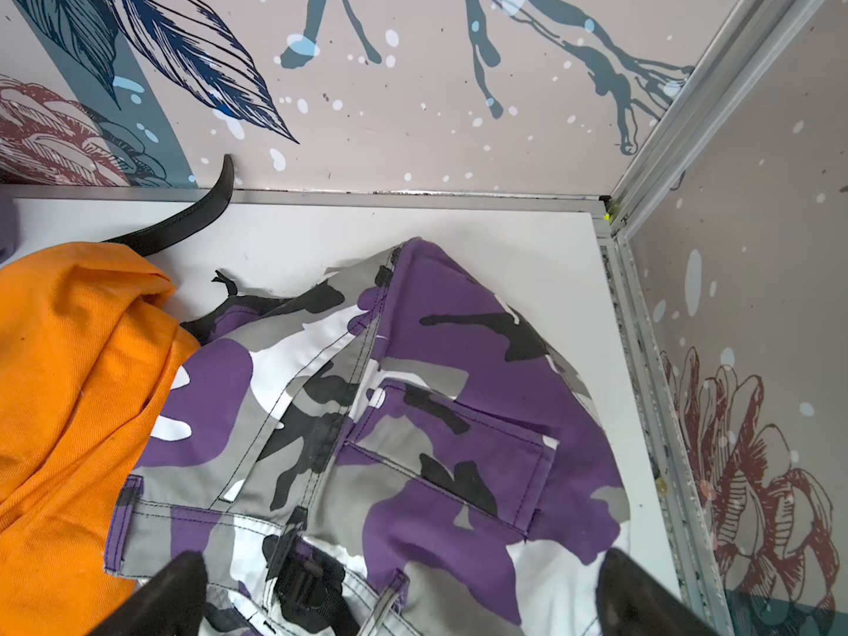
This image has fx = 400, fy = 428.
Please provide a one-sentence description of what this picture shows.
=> A purple, grey, white and black camouflage garment lies beside an orange cloth on a white surface, bordered by panels with floral and splattered designs.
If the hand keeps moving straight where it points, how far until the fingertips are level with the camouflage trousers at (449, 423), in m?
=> approximately 0.166 m
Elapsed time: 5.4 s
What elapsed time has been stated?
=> 5.4 s
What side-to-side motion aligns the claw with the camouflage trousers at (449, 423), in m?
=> right by 0.033 m
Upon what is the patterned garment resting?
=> On a white surface
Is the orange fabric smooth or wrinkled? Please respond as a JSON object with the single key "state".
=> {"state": "wrinkled"}
